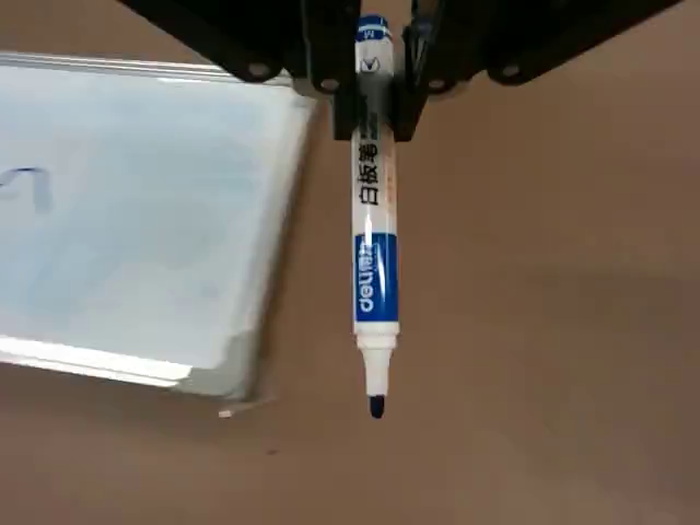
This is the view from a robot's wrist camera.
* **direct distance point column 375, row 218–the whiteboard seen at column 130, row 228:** 10.8in
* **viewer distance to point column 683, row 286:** 12.1in
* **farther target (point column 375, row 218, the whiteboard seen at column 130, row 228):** The whiteboard seen at column 130, row 228
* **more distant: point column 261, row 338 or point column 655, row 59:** Point column 655, row 59
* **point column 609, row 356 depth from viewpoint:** 11.4in
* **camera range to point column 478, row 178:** 13.9in
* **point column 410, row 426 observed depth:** 10.8in
